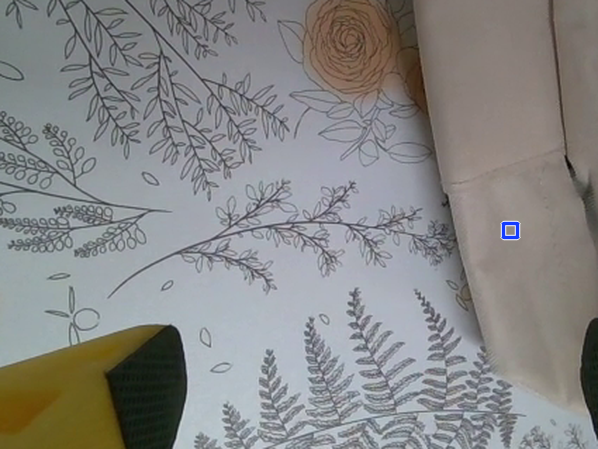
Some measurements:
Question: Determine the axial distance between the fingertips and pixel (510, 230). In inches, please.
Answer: 4.5 inches

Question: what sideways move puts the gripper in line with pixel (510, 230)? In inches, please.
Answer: right: 2.1 inches

